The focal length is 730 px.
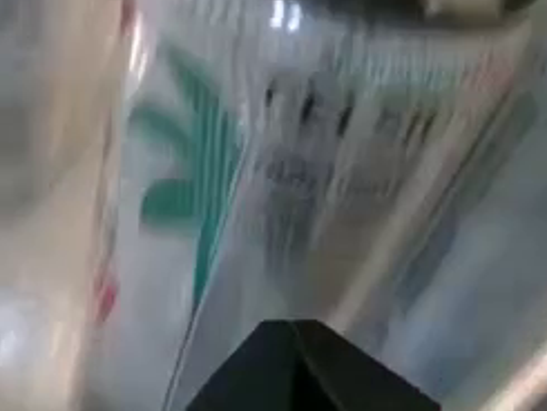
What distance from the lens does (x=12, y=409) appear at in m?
0.20

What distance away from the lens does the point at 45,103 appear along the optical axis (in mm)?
216

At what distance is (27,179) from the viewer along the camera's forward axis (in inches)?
9.23

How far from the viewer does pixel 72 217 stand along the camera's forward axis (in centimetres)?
25.2

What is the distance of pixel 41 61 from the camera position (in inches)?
8.04

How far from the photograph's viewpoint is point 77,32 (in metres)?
0.21

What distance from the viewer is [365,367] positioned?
8.7cm

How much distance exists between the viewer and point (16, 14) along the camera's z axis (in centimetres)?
18.9
